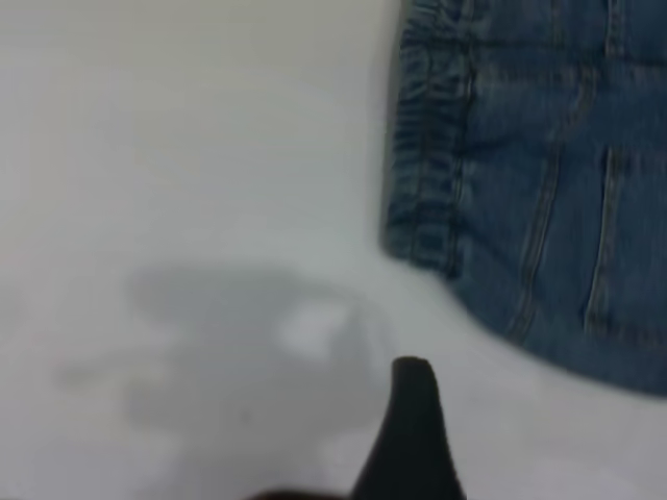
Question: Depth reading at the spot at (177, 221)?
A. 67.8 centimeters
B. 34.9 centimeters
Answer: B

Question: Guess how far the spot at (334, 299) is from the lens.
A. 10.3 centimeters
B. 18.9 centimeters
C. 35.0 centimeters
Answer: C

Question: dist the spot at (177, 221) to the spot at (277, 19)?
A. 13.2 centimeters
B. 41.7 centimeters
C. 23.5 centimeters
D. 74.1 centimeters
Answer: A

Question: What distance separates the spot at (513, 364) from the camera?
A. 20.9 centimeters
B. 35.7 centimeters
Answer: B

